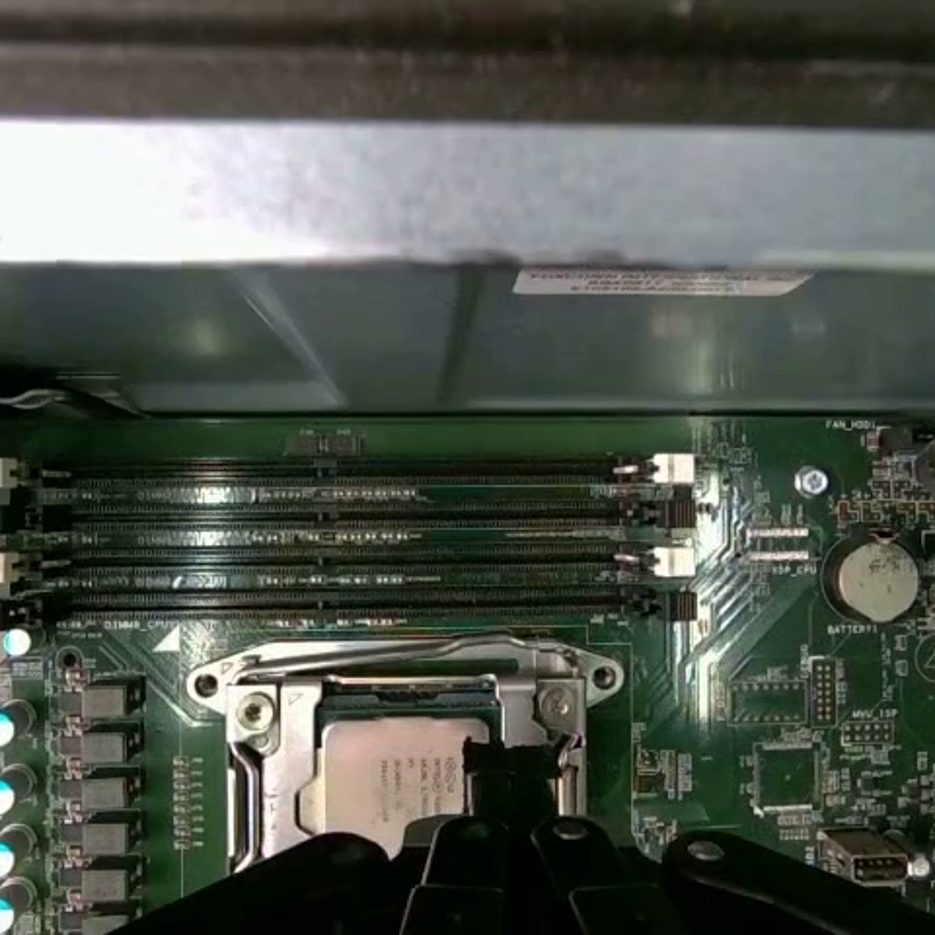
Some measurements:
Input: Compute the depth of the coin battery in camera coordinates.
Output: about 18.3 centimetres
Input: Looking at the picture, what's the actual width of the coin battery?
Output: about 2.3 centimetres
